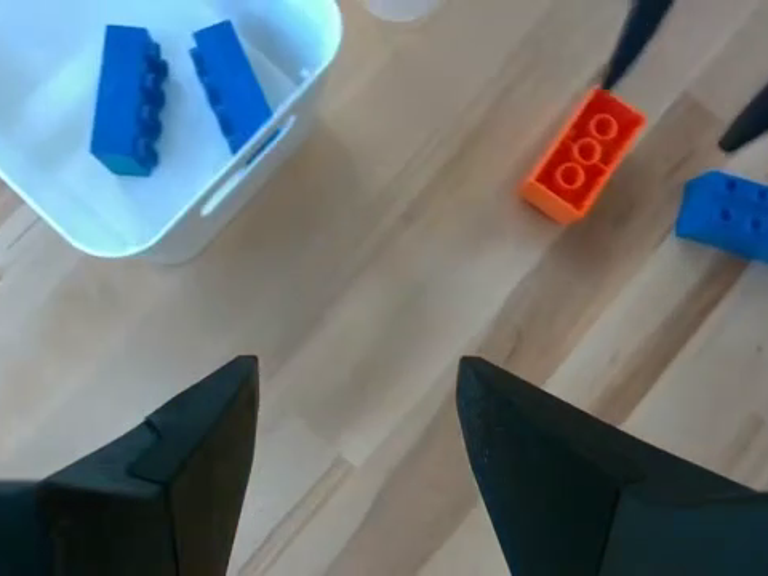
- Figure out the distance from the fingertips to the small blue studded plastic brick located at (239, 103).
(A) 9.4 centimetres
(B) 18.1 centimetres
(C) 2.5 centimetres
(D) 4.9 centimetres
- B
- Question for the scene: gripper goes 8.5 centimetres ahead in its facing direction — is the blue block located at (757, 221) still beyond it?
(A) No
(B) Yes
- B
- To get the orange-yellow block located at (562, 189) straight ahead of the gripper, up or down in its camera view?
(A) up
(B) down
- A
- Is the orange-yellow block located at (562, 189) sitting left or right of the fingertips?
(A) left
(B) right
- B
